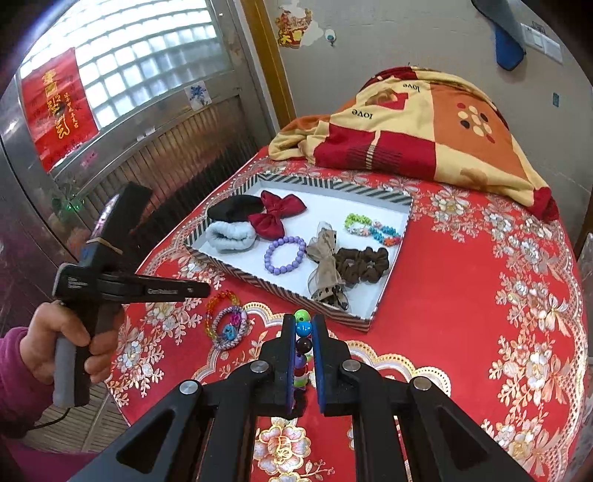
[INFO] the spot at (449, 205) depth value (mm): 344
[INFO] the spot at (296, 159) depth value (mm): 558
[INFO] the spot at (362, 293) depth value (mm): 275
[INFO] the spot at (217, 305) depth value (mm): 311
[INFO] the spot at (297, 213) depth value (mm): 404
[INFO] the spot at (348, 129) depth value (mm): 487
